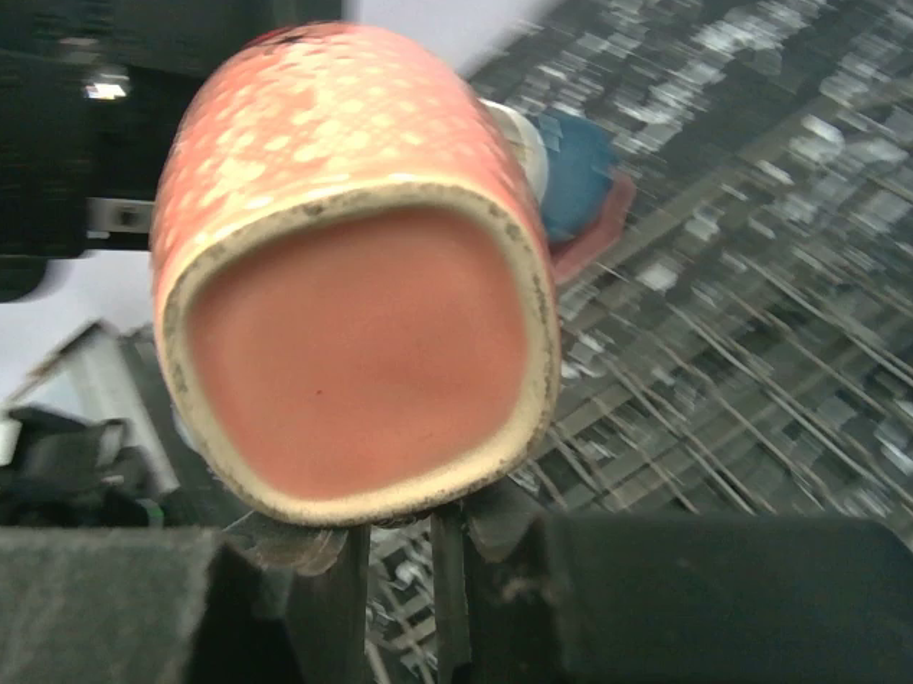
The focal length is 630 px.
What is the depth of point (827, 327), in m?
0.384
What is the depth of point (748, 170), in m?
0.485
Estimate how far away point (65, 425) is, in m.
0.422
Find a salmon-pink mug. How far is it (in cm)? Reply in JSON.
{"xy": [354, 287], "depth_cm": 7.5}
